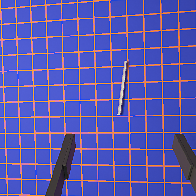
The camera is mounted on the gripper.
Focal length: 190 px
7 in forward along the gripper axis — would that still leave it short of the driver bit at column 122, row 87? No
